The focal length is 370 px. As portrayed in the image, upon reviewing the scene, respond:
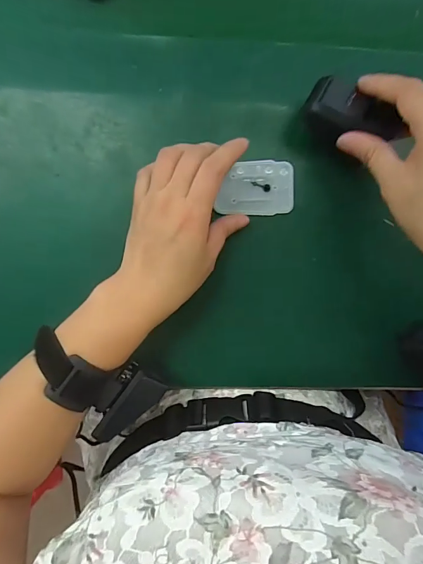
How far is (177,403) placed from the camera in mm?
339

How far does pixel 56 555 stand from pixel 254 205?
264 mm

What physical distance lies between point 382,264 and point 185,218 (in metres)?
0.166

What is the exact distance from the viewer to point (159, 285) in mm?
259

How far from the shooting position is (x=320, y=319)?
32.1cm

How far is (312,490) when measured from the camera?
0.566 ft

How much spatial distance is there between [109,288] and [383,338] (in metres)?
0.222

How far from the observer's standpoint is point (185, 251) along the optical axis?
25.8 centimetres

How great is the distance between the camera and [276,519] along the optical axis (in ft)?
0.551

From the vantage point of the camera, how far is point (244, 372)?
329mm

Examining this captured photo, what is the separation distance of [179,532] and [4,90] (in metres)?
0.332

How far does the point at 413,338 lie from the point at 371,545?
0.569 ft

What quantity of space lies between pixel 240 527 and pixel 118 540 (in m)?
0.056

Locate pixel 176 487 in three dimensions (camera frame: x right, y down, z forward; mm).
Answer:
(-17, 100, 178)

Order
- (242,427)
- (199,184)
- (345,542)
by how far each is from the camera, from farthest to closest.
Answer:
(242,427)
(199,184)
(345,542)

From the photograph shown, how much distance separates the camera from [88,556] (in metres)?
0.162

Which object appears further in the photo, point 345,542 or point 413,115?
point 413,115

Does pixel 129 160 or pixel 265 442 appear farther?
pixel 129 160

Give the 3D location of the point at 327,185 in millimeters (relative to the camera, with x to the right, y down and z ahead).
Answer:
(98, -81, 309)

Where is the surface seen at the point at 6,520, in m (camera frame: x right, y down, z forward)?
(-0.140, 0.163, 0.250)

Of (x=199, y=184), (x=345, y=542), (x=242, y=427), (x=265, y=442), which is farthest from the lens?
(x=242, y=427)

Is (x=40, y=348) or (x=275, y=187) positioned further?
(x=275, y=187)

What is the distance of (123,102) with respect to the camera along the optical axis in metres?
0.303
